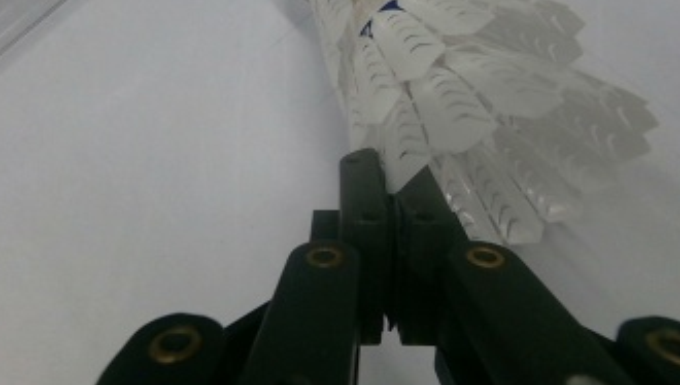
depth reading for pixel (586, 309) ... 12 cm.
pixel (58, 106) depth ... 18 cm.
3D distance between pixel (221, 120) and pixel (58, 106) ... 7 cm.
